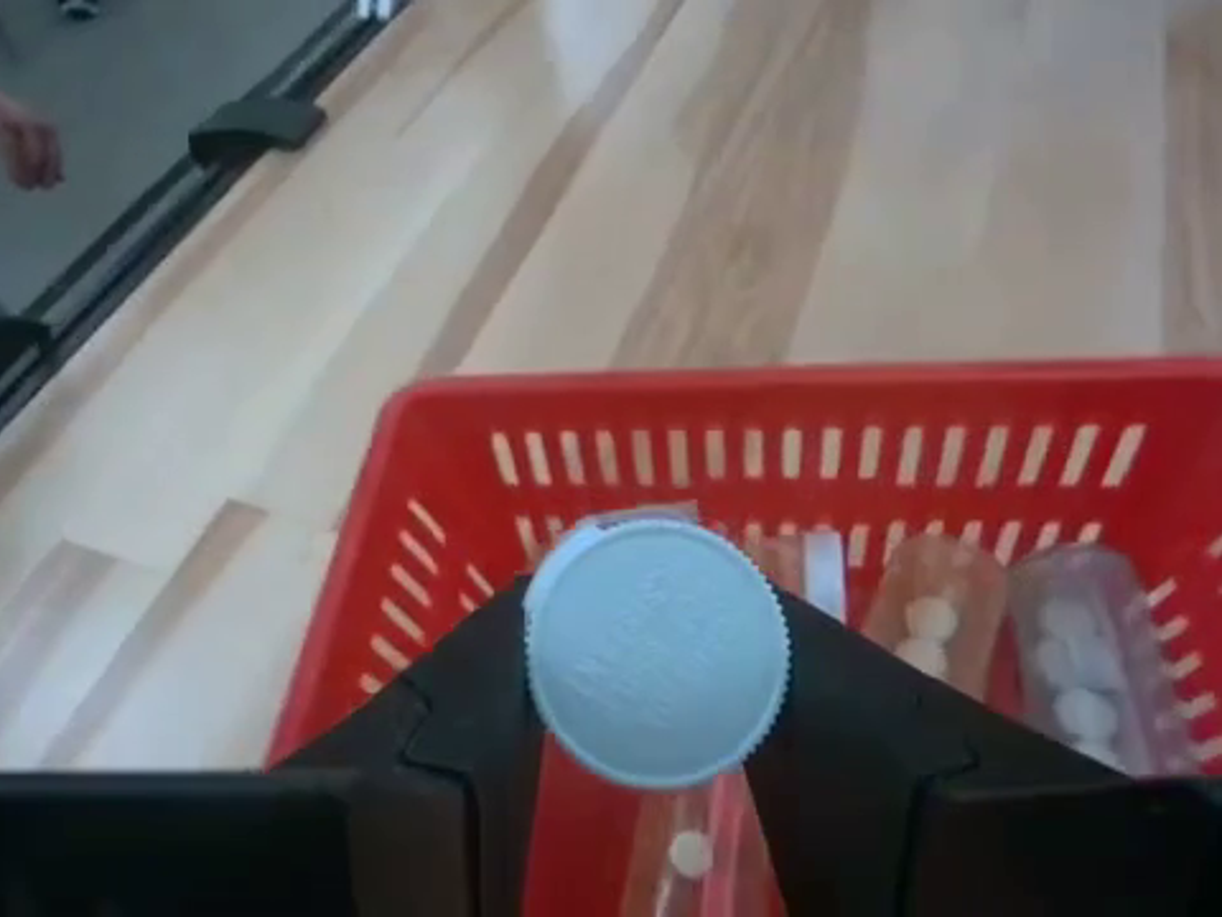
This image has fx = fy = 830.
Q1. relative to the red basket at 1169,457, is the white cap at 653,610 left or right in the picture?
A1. Left

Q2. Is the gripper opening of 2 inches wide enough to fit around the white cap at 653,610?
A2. Yep

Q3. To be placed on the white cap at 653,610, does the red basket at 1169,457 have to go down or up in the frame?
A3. Down

